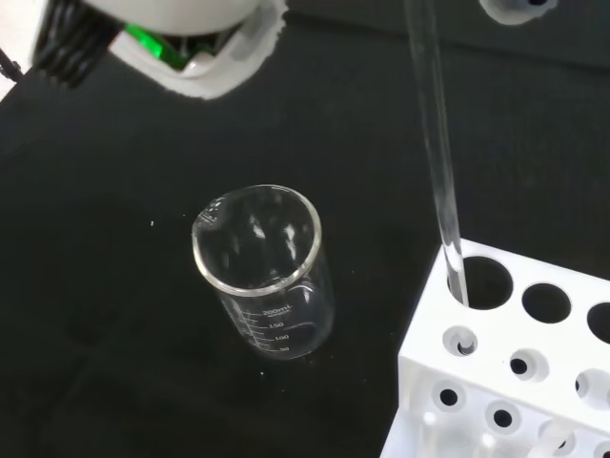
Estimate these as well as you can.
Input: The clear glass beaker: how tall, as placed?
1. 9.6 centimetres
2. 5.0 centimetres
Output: 1.
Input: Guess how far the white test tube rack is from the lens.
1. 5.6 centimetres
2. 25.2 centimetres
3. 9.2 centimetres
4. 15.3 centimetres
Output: 2.
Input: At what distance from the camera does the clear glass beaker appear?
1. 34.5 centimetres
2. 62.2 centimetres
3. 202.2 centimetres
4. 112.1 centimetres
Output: 1.
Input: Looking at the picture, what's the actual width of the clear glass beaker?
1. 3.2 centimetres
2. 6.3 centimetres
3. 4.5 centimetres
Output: 2.
